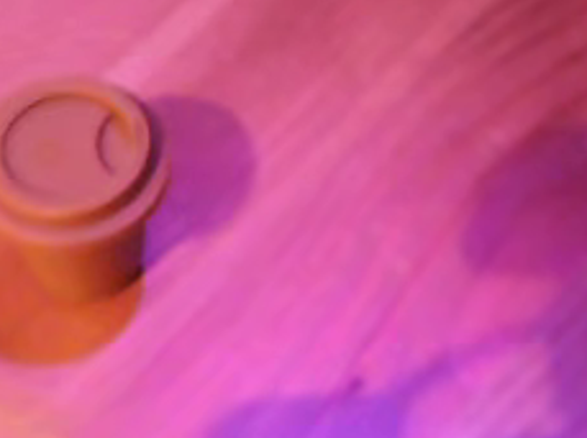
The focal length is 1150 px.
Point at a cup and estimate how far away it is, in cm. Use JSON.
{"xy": [70, 172], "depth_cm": 17.5}
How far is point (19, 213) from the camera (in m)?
0.173
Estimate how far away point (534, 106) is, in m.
0.221
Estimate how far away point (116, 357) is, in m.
0.194
